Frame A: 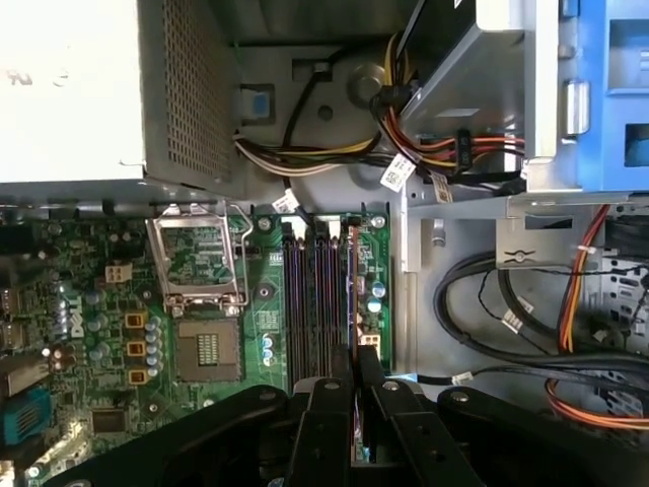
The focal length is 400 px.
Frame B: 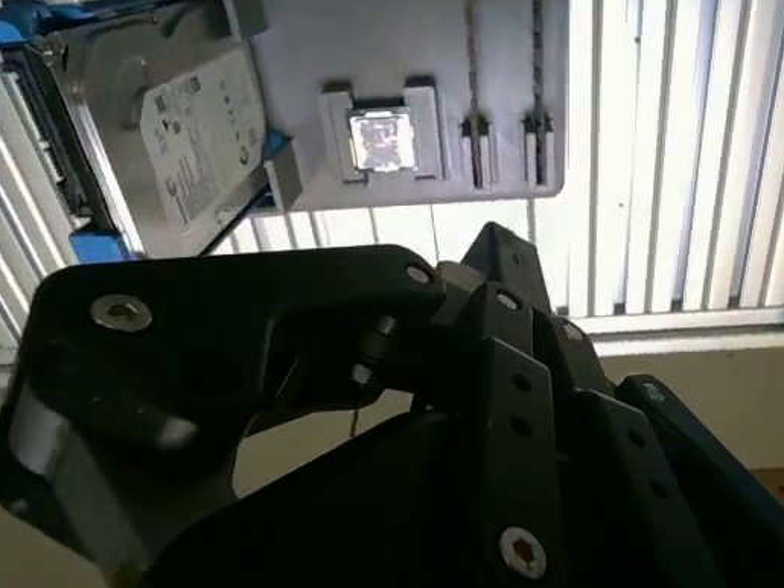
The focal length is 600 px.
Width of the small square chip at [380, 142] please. 38 mm.
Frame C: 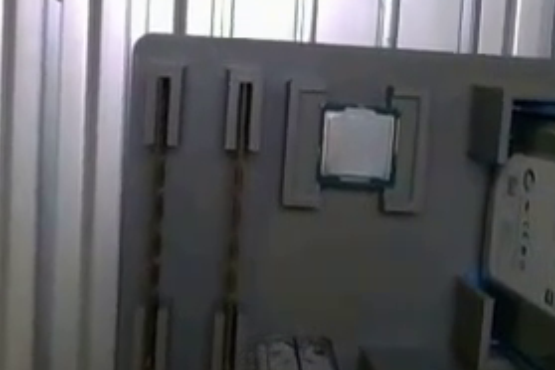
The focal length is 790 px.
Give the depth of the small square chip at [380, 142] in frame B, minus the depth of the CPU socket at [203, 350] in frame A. 83 mm.
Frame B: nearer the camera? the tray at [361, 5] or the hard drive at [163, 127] The hard drive.
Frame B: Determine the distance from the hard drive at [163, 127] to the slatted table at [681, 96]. 269 mm.
